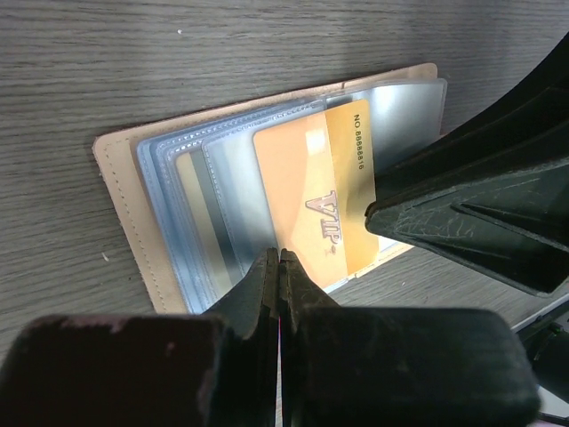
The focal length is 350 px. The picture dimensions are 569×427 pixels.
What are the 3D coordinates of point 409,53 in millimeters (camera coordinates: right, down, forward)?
(61, -80, 172)

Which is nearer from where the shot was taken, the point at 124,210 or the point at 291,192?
the point at 124,210

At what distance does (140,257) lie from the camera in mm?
134

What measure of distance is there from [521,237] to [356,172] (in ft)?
0.24

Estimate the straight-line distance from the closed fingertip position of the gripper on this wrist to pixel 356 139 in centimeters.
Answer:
6.2

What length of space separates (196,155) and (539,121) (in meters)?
0.14

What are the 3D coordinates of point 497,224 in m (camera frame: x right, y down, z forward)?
(0.085, 0.004, 0.139)

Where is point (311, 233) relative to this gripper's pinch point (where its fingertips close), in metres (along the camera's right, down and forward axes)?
(0.015, -0.010, 0.010)

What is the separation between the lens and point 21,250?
11.5 cm

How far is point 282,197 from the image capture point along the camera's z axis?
14.7 cm

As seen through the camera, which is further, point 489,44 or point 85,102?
point 489,44

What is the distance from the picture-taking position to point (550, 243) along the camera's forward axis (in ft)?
0.44

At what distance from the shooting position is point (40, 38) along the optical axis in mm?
102

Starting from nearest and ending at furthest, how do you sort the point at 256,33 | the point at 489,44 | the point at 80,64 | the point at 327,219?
the point at 80,64, the point at 256,33, the point at 327,219, the point at 489,44

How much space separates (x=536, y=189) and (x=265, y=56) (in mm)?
115

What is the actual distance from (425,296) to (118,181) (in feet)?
0.69

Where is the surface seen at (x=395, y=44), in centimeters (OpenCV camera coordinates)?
(5.3, -8.2, 16.6)

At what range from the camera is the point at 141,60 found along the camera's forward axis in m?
0.12

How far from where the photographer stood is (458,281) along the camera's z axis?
0.852 feet

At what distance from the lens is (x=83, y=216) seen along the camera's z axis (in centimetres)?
12.1

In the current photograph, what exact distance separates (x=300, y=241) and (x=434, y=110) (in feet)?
0.32

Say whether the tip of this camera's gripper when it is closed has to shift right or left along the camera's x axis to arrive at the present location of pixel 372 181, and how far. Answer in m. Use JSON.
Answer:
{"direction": "right", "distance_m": 0.045}

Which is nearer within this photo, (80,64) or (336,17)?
(80,64)

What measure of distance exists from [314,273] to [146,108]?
0.10 meters

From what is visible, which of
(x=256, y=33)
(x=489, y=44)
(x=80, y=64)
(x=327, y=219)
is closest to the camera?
(x=80, y=64)

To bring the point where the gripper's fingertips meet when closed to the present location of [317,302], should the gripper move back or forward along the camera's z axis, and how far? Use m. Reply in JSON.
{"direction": "back", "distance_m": 0.061}

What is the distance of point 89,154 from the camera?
117 mm
